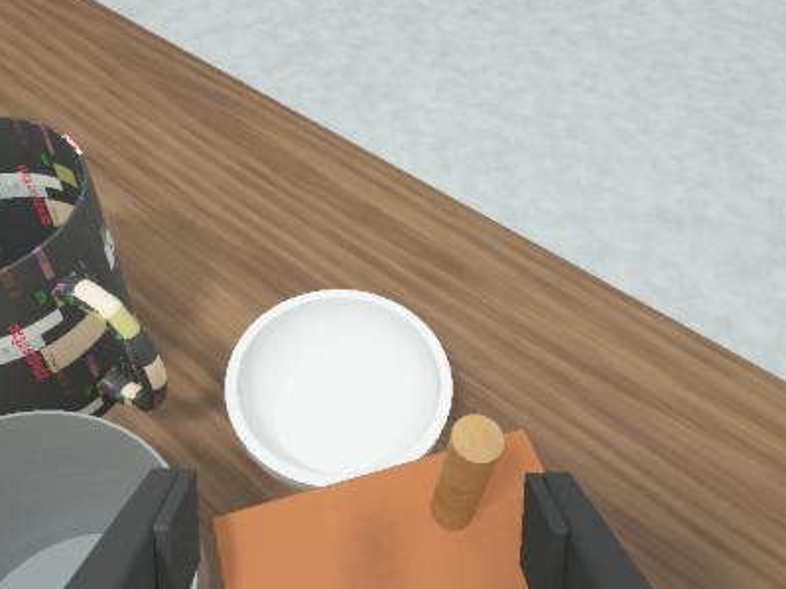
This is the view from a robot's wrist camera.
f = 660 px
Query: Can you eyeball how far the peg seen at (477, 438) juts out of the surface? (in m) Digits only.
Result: 0.051
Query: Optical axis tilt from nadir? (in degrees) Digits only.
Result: 39
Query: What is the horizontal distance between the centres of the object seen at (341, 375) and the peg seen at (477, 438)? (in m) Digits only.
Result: 0.077
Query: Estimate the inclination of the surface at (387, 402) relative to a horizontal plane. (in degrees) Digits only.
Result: 0
